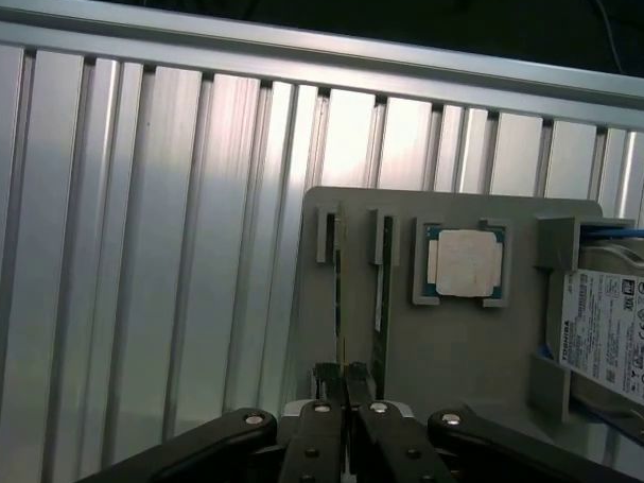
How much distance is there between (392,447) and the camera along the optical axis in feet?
0.28

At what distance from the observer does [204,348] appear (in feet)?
0.93

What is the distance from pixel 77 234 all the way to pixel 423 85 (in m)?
0.26

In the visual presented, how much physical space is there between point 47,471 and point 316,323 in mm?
212

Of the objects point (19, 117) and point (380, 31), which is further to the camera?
point (380, 31)

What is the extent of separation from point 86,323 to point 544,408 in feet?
1.02

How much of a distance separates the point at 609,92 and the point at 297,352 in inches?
11.27

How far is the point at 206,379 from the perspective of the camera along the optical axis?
284 millimetres

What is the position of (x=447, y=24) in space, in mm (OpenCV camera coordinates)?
(343, -594, 1149)

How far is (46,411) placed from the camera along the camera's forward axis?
0.28 m

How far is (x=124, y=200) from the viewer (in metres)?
0.28

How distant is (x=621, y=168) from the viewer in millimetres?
301

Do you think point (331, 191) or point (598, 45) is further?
point (598, 45)

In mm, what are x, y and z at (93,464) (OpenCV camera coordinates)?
(-157, 154, 280)

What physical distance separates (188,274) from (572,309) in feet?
0.81

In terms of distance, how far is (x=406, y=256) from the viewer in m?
0.28

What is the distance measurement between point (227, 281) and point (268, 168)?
0.08m

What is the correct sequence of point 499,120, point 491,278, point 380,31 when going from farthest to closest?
point 380,31, point 499,120, point 491,278

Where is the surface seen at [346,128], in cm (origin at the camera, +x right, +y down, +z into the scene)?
(1.7, -7.8, 29.0)

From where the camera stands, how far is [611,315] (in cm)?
22.5

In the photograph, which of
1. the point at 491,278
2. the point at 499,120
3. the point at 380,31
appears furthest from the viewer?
the point at 380,31

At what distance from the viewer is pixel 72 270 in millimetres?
279

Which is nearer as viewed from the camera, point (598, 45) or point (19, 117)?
point (19, 117)
